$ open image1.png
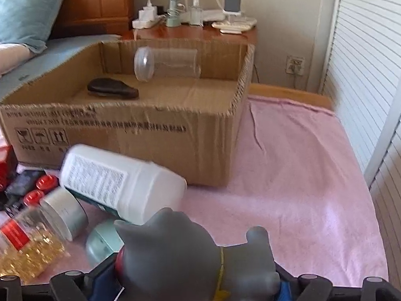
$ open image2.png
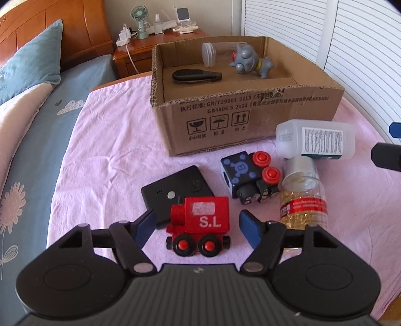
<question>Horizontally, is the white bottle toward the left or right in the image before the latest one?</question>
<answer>Left.</answer>
